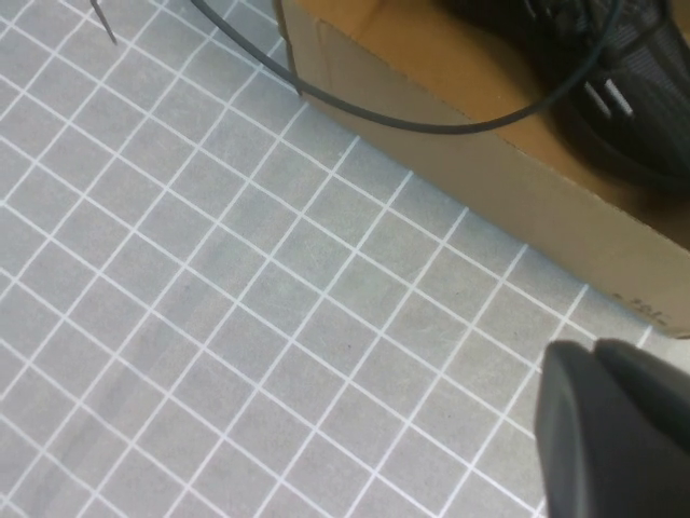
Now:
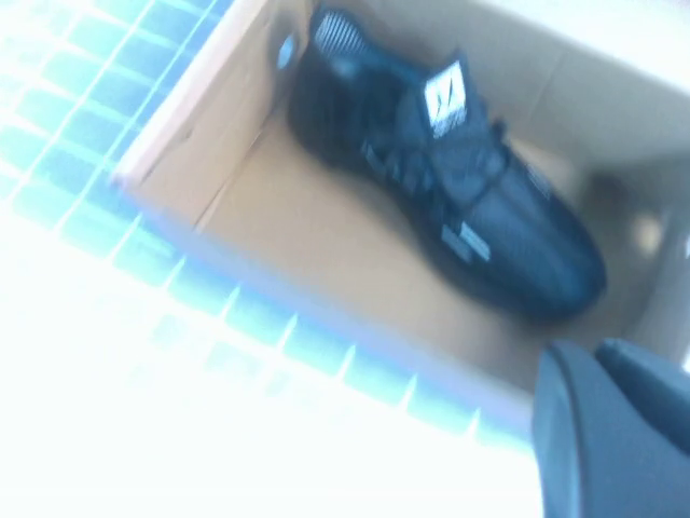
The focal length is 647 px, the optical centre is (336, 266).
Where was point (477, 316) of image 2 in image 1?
[601, 182]
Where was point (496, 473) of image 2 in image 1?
[603, 332]
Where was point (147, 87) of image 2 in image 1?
out of view
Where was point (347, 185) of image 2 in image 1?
[480, 39]
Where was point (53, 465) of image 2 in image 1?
[173, 277]
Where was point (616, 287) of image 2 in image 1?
out of view
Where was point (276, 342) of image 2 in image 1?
[393, 187]
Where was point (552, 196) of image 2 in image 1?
out of view
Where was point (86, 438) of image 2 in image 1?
[206, 256]
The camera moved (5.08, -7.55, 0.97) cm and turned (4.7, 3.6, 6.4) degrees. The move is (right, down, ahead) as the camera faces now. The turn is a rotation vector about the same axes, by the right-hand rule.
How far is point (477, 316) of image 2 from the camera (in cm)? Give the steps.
Match in image 1: (601, 182)
Lens distortion: small
Corrected for the turn = (601, 182) rotated by (-4.7, -3.6, -6.4) degrees = (545, 211)
Shift in y = 211 - 316 = -105 px
Pixels from centre = 211 - 266 = -55 px
Depth = (focal length · move down - pixels from centre · move ahead) / shift = (647 · (-7.55) - (-55) · 0.97) / (-105) = (-4884.85 - (-53.35)) / (-105) = -4831.5 / (-105) = 46.0 cm
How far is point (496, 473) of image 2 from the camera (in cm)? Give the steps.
Match in image 1: (603, 332)
Lens distortion: small
Corrected for the turn = (603, 332) rotated by (-4.7, -3.6, -6.4) degrees = (567, 356)
Shift in y = 356 - 473 = -117 px
Pixels from centre = 356 - 266 = 90 px
Depth = (focal length · move down - pixels from centre · move ahead) / shift = (647 · (-7.55) - 90 · 0.97) / (-117) = (-4884.85 - 87.3) / (-117) = -4972.15 / (-117) = 42.5 cm
